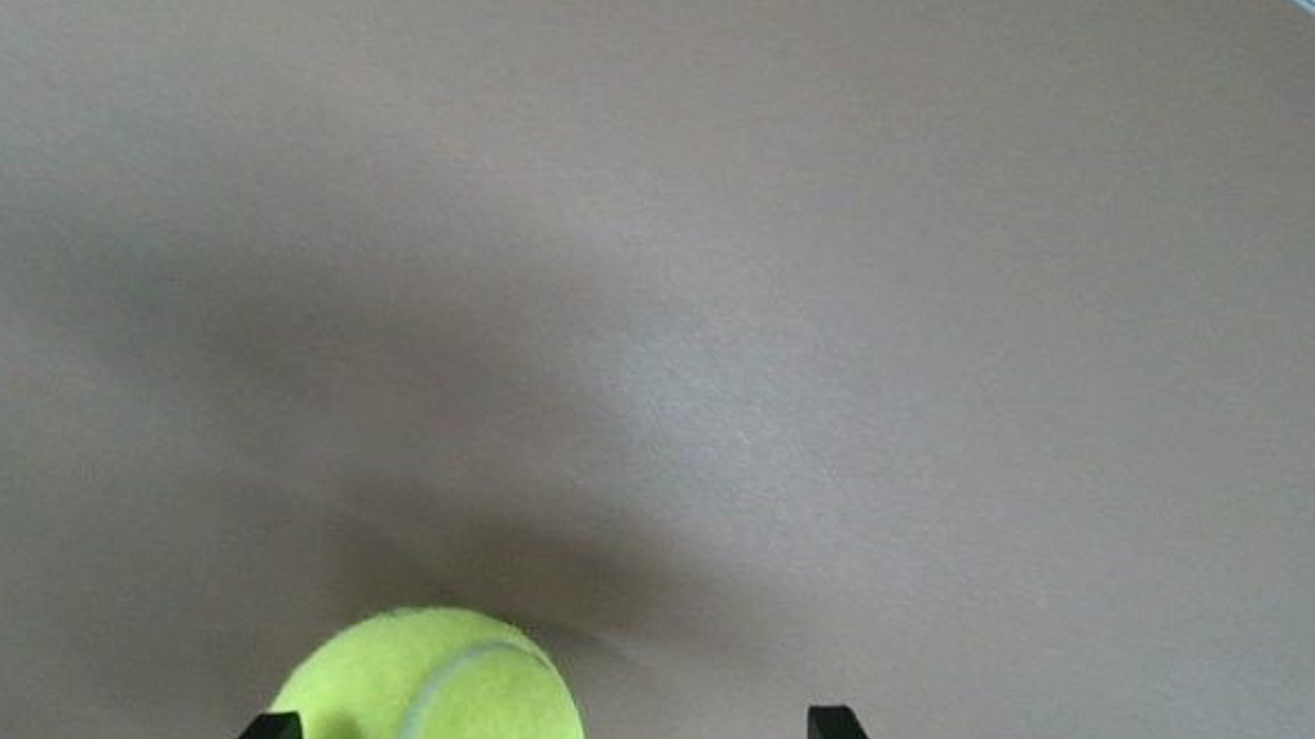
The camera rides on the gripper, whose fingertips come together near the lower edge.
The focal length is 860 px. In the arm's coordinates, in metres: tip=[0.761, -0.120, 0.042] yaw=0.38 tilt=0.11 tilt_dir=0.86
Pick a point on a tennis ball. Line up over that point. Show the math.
Tennis ball: at (440, 720)
Going straight down, the gripper lands at: (558, 723)
Offset right in the image: about -0.022 m
Offset up in the image: about 0.005 m
Image right, in the arm's axes = (cos(yaw), sin(yaw)) = (cos(0.38), sin(0.38)) = (0.929, 0.371)
Image up, in the arm's axes = (-sin(yaw), cos(yaw)) = (-0.371, 0.929)
Move = offset right * image right + offset up * image up = -0.022 * (0.929, 0.371) + 0.005 * (-0.371, 0.929) = (-0.022, -0.004) m
New position = tip + move = (0.761, -0.120) + (-0.022, -0.004) = (0.739, -0.124) m
Distance to move = sqrt((-0.022)^2 + (-0.004)^2) = 0.022 m
Lined up before the move (within 0.02 m)? 0.022 >= 0.02, so no
